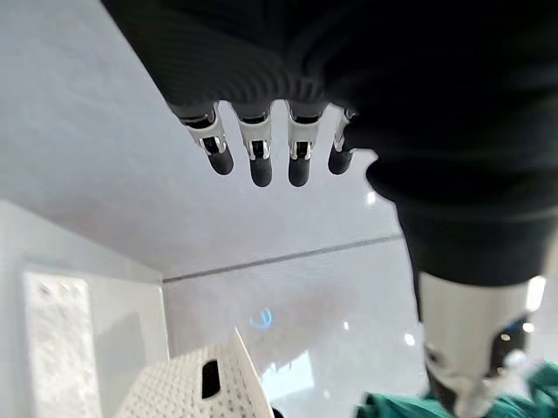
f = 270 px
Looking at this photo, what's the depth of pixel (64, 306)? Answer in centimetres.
22 centimetres.

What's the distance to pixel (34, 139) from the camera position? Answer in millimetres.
554 millimetres or so.

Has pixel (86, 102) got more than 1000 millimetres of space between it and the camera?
No.

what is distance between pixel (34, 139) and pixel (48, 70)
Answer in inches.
roughly 6 inches

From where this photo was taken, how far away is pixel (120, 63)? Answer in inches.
Close to 25 inches.

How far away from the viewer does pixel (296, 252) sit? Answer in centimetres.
It's roughly 70 centimetres from the lens.

